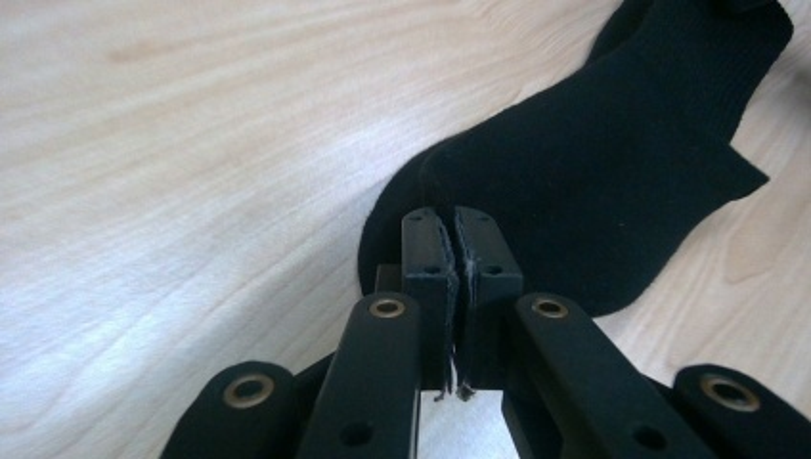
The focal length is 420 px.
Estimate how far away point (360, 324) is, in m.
0.070
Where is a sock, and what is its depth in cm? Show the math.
Pixel: (603, 165)
Edges: (534, 95), (658, 269)
Apparent span = sqrt((658 - 534)**2 + (269 - 95)**2) = 214 px
Actual span ~ 9.4 cm
Depth = focal length * actual span / apparent span = 420 * 9.4 / 214 = 18.4 cm
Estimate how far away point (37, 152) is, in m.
0.137
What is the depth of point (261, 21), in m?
0.184
